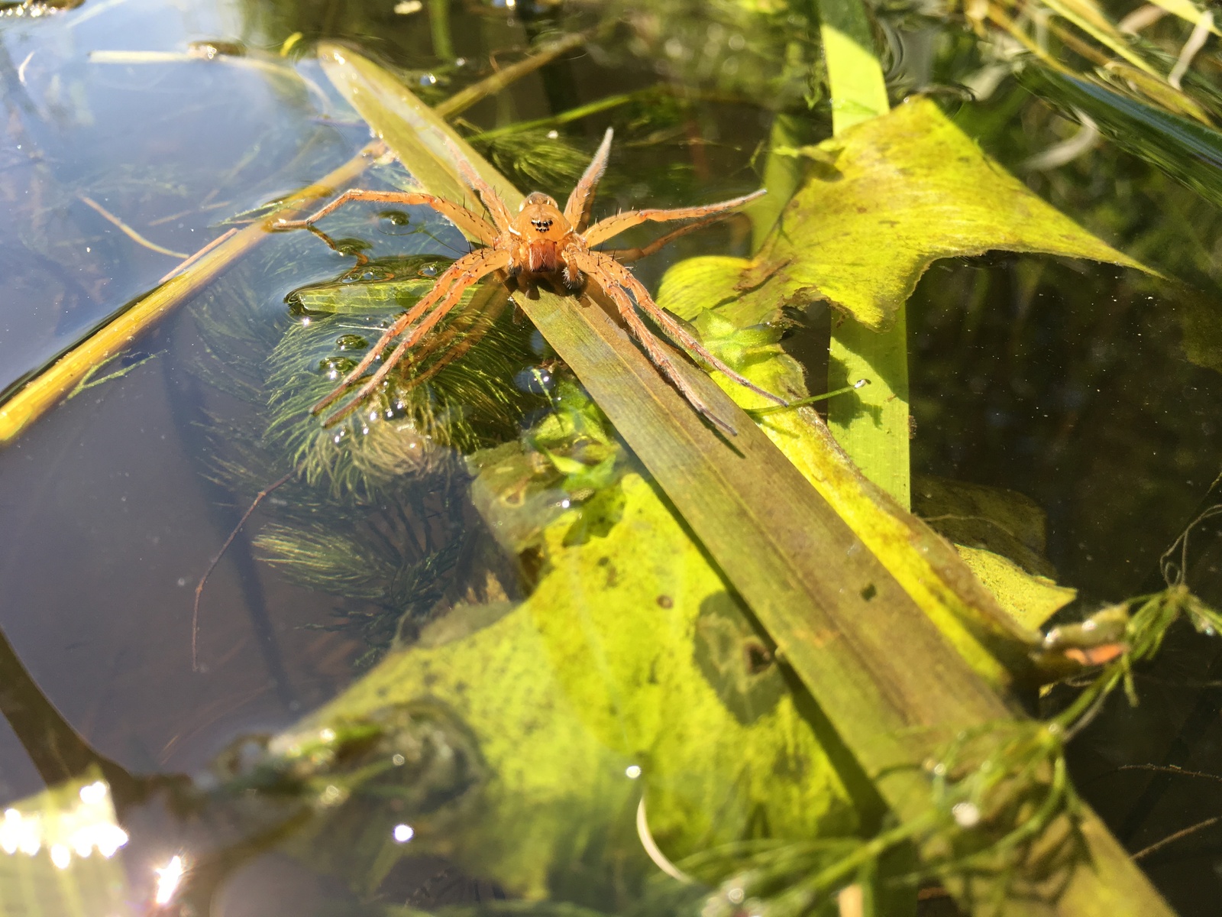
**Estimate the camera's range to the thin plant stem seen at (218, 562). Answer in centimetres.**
Close to 9.5 cm.

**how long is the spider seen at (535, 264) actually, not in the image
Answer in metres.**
Roughly 0.064 m.

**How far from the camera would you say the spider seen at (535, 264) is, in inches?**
Looks like 4.5 in.

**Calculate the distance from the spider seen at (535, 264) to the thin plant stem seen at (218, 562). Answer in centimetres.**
The distance is about 5.3 cm.

